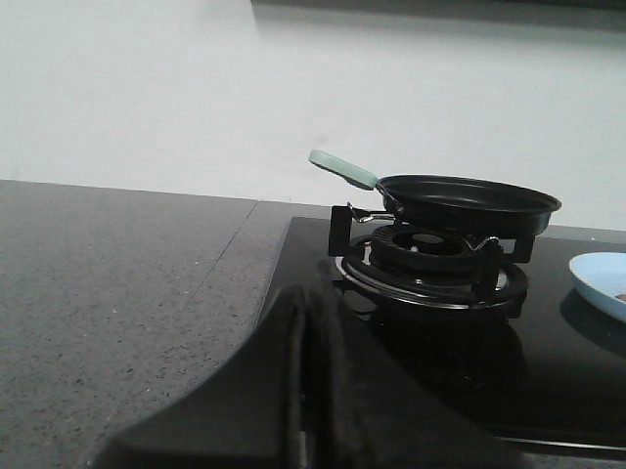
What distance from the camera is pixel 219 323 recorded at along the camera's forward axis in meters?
0.358

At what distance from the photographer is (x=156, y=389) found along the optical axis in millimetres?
278

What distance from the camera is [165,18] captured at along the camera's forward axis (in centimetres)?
68.9

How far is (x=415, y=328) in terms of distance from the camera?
1.204 ft

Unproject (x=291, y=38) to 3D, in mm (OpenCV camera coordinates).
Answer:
(-31, -250, 691)

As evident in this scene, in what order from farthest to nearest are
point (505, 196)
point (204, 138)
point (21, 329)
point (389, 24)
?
1. point (204, 138)
2. point (389, 24)
3. point (505, 196)
4. point (21, 329)

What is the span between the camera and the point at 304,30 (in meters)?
0.687

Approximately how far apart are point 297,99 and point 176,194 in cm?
24.3

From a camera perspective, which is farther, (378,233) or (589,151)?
(589,151)

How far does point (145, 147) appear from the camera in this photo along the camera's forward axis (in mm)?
741

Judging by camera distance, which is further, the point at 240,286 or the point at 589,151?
the point at 589,151

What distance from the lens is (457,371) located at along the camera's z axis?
0.314m

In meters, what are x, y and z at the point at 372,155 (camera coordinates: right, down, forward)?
(0.089, -0.087, 0.733)

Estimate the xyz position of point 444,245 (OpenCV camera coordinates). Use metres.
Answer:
(0.121, 0.031, 0.446)

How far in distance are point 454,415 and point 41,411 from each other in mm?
259

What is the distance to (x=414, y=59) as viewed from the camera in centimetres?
69.2

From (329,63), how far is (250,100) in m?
0.127

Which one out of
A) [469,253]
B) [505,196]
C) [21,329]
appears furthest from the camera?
[505,196]

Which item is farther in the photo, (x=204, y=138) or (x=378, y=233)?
(x=204, y=138)

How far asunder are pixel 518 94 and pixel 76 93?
0.652 m

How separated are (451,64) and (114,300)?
54.9 centimetres

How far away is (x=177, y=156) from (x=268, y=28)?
0.236 m

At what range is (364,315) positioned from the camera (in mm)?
383
